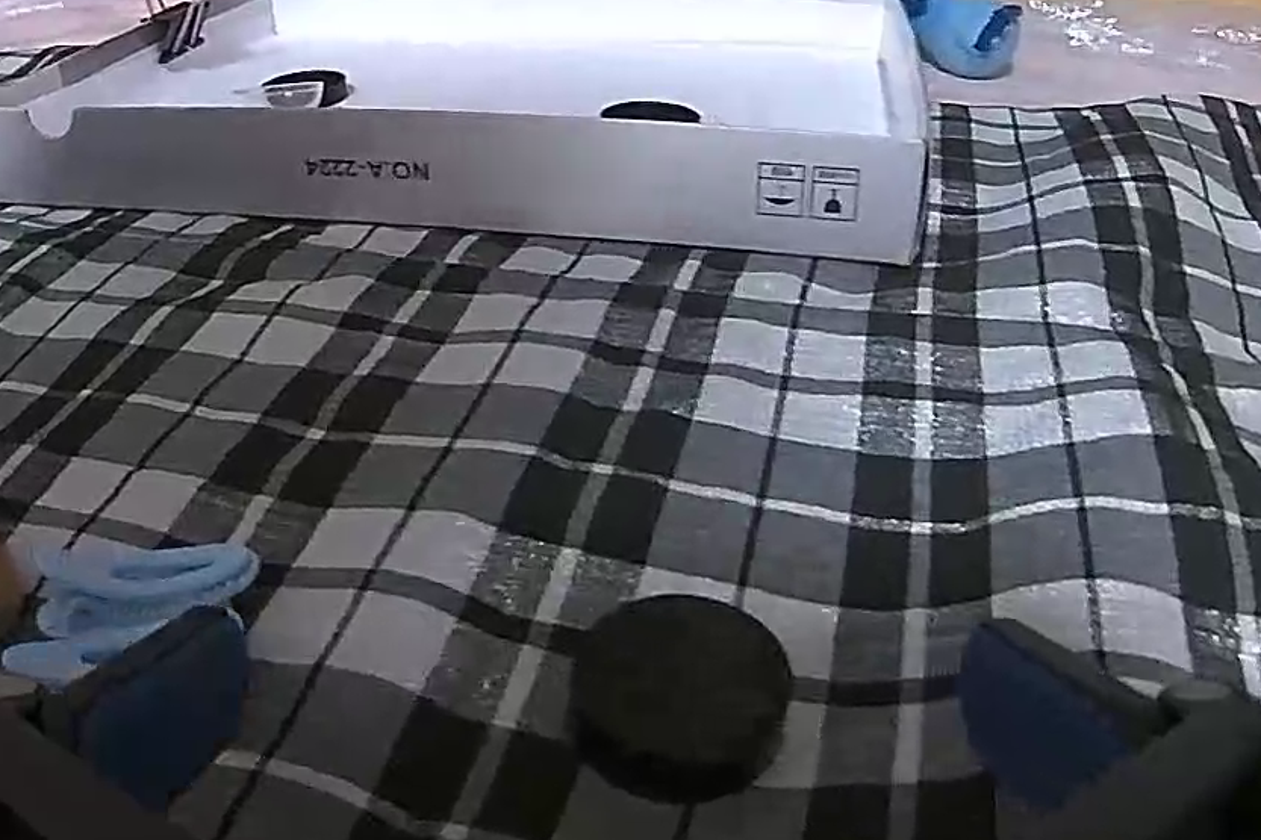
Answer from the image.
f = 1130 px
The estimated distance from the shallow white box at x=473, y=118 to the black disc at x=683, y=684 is 178 millimetres.
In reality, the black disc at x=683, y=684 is 31 millimetres wide.
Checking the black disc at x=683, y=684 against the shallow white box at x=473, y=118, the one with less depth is the black disc.
